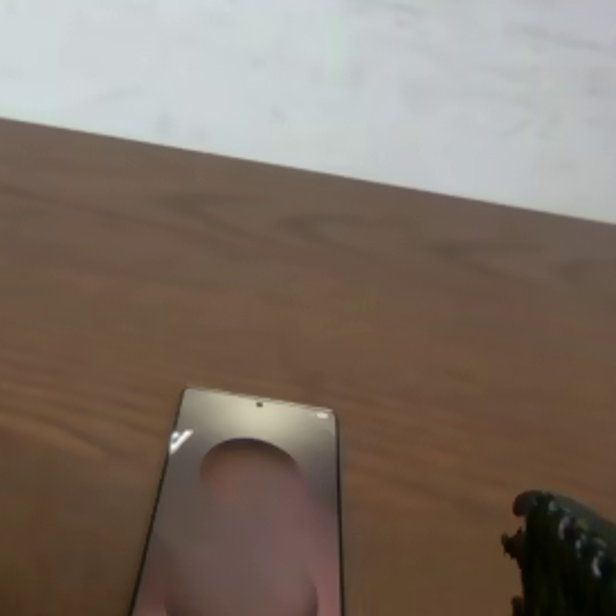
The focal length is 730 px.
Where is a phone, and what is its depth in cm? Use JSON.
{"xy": [237, 605], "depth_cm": 26.4}
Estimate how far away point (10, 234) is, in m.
0.457
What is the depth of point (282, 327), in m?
0.421
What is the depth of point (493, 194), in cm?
61.6
